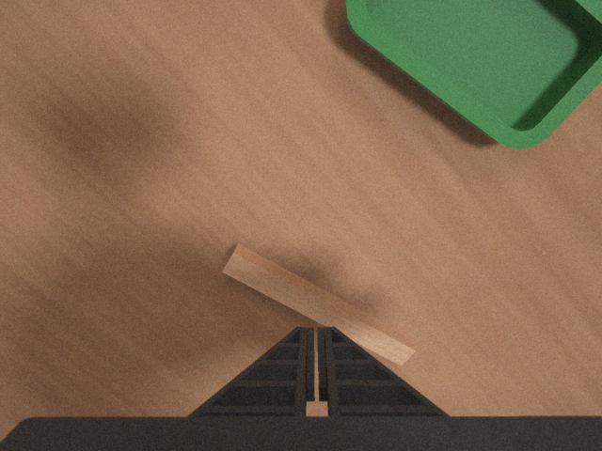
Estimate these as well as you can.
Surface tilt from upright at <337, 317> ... 90 degrees
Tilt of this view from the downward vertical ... 24 degrees
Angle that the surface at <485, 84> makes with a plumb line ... 90 degrees
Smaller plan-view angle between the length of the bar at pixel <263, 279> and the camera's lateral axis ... 30 degrees
